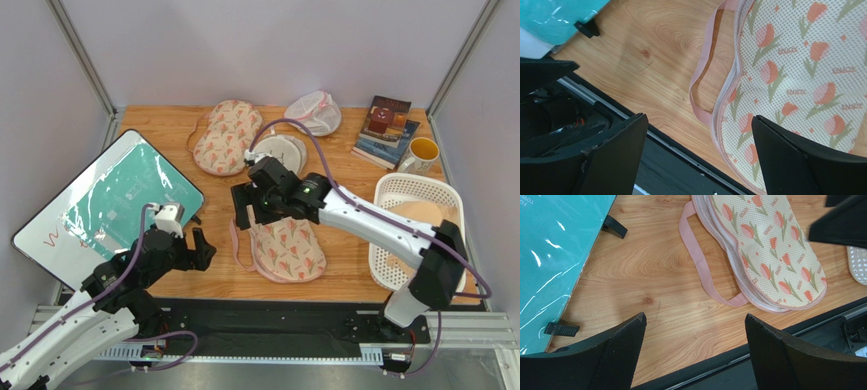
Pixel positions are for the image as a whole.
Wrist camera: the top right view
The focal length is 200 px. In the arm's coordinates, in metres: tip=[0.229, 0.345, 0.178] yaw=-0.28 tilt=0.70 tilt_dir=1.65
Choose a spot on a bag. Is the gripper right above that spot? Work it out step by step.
Bag: at (818, 68)
Spot straight below the gripper: (727, 86)
Offset right in the picture ≈ 0.109 m
Offset up in the picture ≈ 0.026 m
Picture right, in the arm's axes = (cos(yaw), sin(yaw)) = (cos(-0.28), sin(-0.28)) = (0.961, -0.276)
Picture up, in the arm's axes = (-sin(yaw), cos(yaw)) = (0.276, 0.961)
Move = offset right * picture right + offset up * picture up = 0.109 * (0.961, -0.276) + 0.026 * (0.276, 0.961) = (0.112, -0.005) m
Target = tip + move = (0.229, 0.345) + (0.112, -0.005) = (0.341, 0.340) m
Length of the move = sqrt(0.112^2 + (-0.005)^2) = 0.112 m
Lined up (within 0.02 m)? 0.112 >= 0.02, so no
